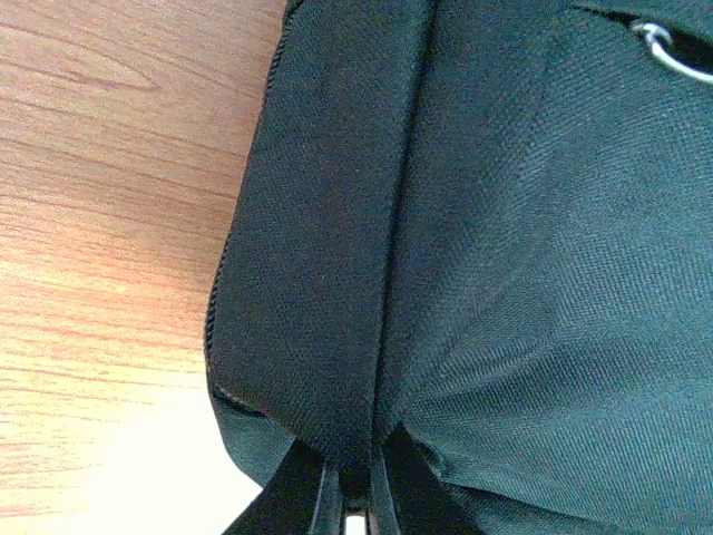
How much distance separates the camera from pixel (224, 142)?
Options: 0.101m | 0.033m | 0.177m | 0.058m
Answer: 0.177m
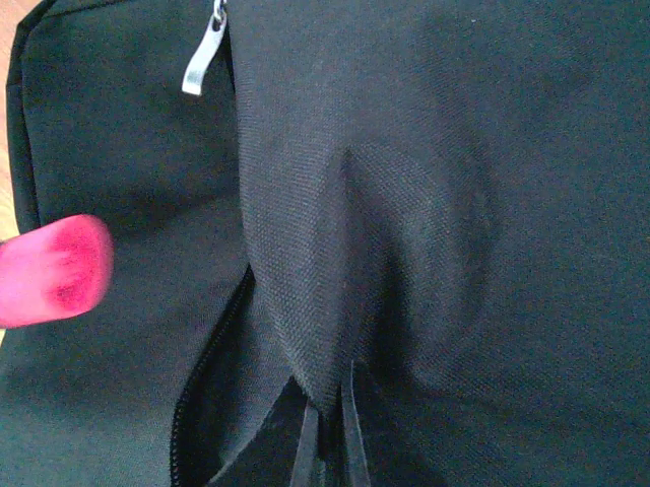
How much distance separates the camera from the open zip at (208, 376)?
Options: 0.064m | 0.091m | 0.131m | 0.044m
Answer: 0.131m
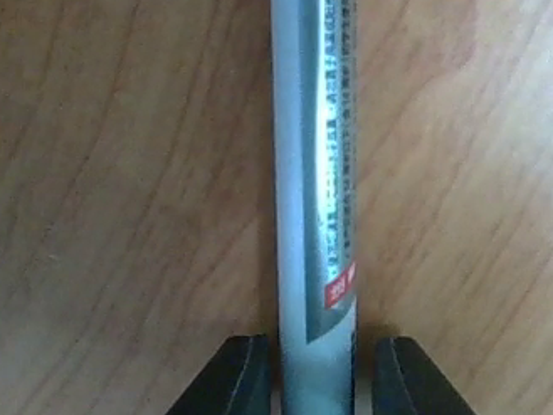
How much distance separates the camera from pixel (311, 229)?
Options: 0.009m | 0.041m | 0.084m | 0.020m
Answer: 0.084m
